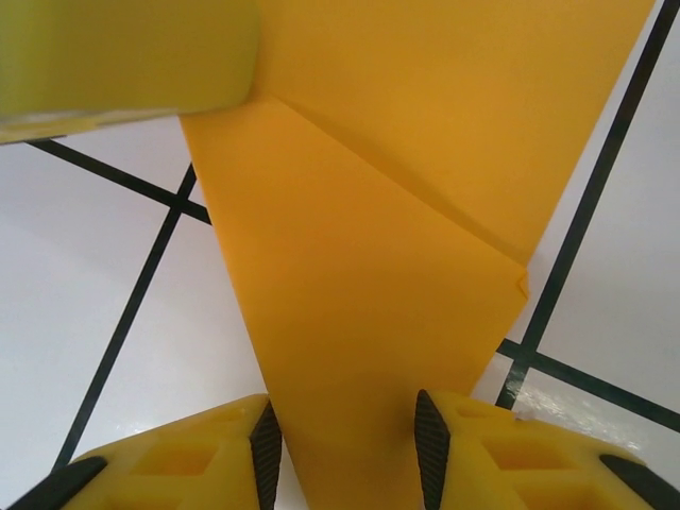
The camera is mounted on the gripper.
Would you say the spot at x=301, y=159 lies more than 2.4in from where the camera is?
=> Yes
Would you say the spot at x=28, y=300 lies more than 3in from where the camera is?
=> Yes
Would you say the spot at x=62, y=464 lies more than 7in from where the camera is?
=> No
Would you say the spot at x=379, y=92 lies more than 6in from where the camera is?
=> No
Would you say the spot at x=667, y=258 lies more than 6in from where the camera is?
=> No
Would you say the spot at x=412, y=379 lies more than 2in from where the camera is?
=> Yes
